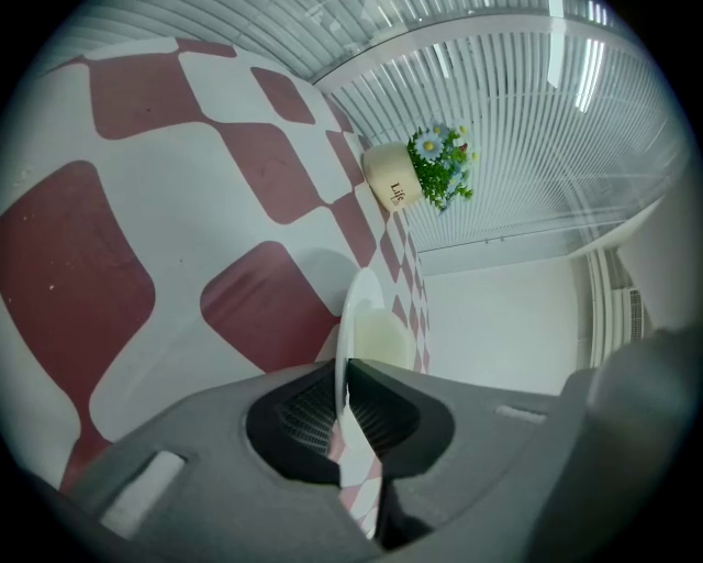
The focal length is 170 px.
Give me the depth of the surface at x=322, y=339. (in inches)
About 4.7 inches from the camera.
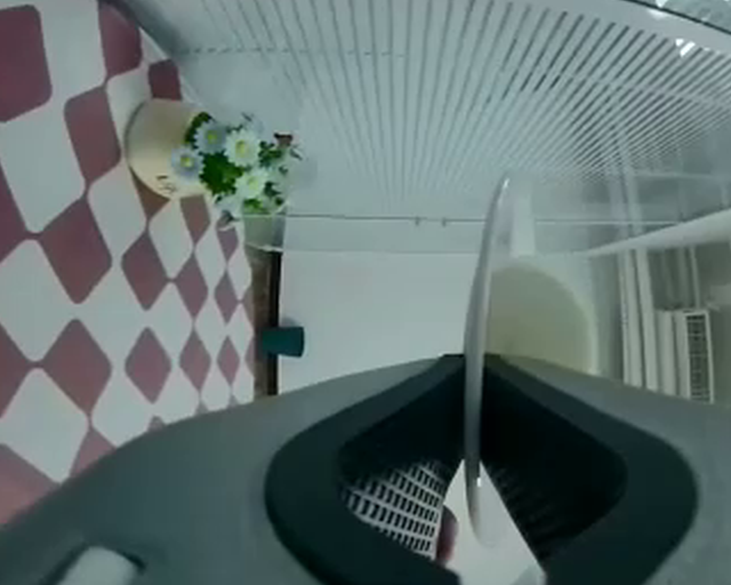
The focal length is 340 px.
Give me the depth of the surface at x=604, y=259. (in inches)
About 97.0 inches from the camera.
